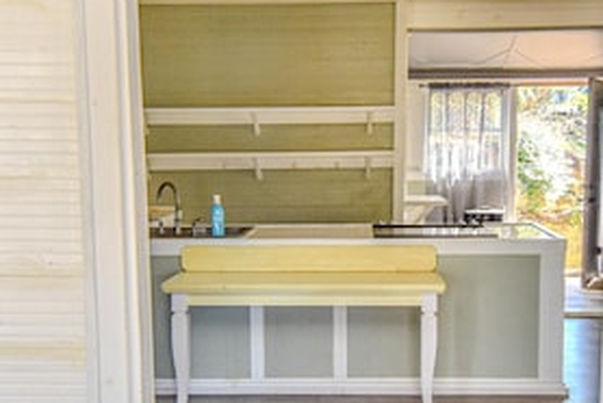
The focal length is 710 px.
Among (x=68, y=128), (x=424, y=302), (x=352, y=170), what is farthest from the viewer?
(x=352, y=170)

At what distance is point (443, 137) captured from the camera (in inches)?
303

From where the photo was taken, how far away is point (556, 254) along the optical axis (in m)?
3.71

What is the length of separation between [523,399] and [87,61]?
2.87 meters

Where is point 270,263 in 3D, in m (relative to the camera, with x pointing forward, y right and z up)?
(3.70, -0.15, -0.32)

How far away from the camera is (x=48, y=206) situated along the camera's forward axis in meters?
2.15

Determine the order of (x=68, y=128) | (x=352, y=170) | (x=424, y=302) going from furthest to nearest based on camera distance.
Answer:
(x=352, y=170), (x=424, y=302), (x=68, y=128)

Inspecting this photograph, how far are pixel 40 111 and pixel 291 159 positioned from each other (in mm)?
3193

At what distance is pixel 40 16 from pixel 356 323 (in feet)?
7.79

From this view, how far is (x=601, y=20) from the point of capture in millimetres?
5872

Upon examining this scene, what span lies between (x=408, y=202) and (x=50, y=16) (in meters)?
5.07

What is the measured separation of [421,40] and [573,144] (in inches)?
83.0

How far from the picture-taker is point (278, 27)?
5.29 metres

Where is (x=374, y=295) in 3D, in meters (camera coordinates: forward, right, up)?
(3.39, 0.36, -0.46)

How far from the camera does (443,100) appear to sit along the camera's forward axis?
25.2 feet

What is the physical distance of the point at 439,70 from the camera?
760 cm

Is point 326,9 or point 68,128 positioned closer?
point 68,128

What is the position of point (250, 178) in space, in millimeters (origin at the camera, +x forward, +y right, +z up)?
(5348, -366, 166)

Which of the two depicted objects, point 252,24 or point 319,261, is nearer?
point 319,261

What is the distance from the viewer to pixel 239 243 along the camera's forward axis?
375cm

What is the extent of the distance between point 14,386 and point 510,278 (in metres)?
2.55

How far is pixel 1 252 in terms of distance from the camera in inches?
86.0

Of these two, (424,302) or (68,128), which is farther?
(424,302)
